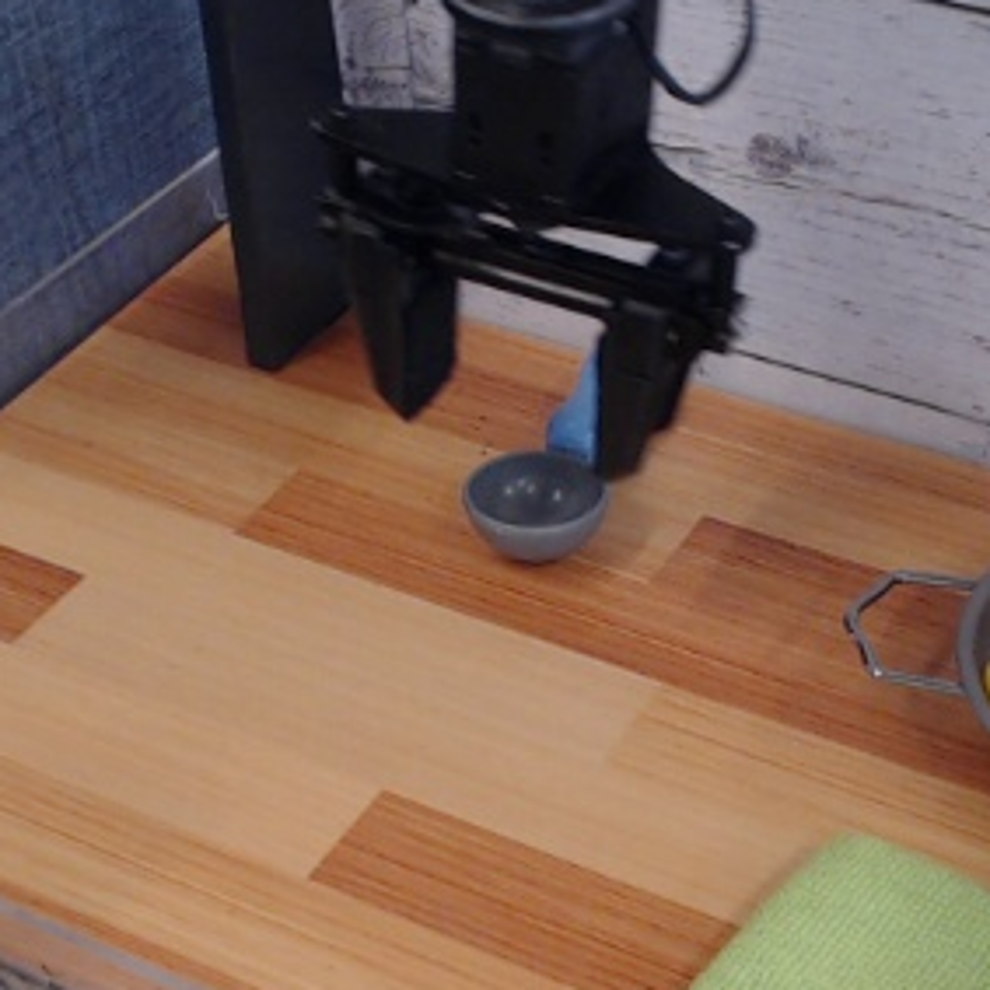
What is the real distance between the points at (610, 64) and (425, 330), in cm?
8.4
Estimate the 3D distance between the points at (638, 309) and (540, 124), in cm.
4.4
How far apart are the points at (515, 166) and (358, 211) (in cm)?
4.5
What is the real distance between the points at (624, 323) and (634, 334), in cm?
0.3
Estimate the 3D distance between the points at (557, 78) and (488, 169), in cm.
3.0
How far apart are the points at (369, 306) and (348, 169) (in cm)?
3.0
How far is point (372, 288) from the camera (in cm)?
48.1
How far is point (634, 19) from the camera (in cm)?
44.8
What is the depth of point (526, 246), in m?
0.474
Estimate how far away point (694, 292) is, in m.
0.466
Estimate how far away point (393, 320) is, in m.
0.485
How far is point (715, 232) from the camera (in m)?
0.450
